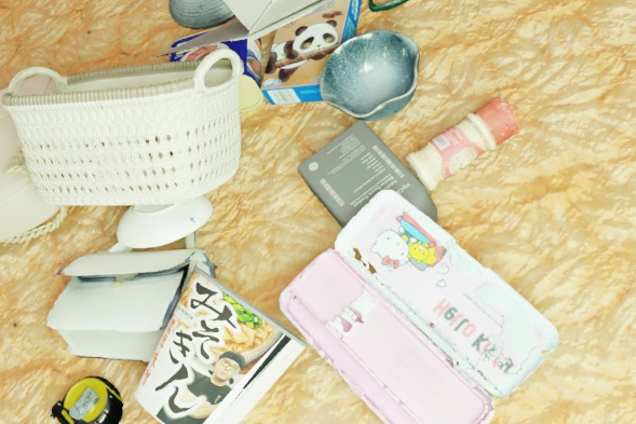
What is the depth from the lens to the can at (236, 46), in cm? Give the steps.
Edges: (177, 40), (263, 101)
True size across the line of sight ≈ 12.3 cm
Size in pixels = √((263 − 177)² + (101 − 40)²) = 105 px
Focal length ≈ 990 px
Depth = focal length × true size / size in pixels = 990 × 12.3 / 105 = 116.0 cm
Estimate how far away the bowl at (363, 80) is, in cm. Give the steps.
Edges: (321, 77), (417, 76)
True size across the line of sight ≈ 10.0 cm
Size in pixels = √((417 − 321)² + (77 − 76)²) = 96 px
Depth = focal length × true size / size in pixels = 990 × 10.0 / 96 = 103.1 cm
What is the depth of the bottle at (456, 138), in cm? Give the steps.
Edges: (416, 175), (512, 110)
True size across the line of sight ≈ 11.1 cm
Size in pixels = √((512 − 416)² + (175 − 110)²) = 116 px
Depth = focal length × true size / size in pixels = 990 × 11.1 / 116 = 94.7 cm
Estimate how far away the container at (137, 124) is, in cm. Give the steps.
Edges: (2, 102), (244, 76)
True size across the line of sight ≈ 25.6 cm
Size in pixels = √((244 − 2)² + (102 − 76)²) = 243 px
Depth = focal length × true size / size in pixels = 990 × 25.6 / 243 = 104.3 cm
